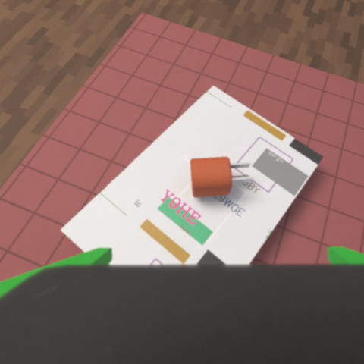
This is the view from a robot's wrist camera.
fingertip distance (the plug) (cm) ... 8.0
